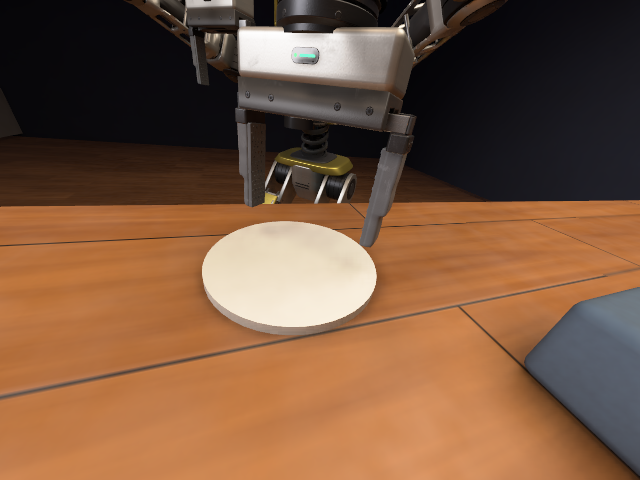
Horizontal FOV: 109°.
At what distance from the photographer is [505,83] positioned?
123.26 inches

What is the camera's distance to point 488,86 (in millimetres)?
3341

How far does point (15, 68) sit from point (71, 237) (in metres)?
5.70

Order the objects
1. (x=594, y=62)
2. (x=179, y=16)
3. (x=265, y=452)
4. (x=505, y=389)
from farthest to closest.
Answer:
(x=594, y=62) → (x=179, y=16) → (x=505, y=389) → (x=265, y=452)

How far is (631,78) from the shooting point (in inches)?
84.28

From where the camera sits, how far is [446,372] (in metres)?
0.14

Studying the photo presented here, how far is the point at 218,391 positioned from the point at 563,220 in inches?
23.47

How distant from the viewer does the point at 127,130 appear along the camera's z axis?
13.157ft

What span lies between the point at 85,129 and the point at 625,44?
6991 millimetres

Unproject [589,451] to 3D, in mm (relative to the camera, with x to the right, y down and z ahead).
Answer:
(132, 103, 112)

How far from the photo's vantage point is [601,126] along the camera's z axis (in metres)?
2.33

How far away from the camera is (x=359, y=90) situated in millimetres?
133

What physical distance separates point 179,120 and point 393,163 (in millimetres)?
5217

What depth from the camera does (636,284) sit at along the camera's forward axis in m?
0.26

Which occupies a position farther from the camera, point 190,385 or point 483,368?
point 483,368

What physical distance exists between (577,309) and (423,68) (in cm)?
578.9

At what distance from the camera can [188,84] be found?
394.5 cm

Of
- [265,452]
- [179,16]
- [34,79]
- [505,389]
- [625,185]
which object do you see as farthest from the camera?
[34,79]

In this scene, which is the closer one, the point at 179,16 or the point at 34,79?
the point at 179,16

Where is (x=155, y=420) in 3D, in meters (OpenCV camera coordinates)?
(-0.074, 0.081, 0.103)

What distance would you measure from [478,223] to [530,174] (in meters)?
3.62

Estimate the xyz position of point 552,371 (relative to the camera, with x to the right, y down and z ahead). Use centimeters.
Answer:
(13.1, 7.4, 13.0)
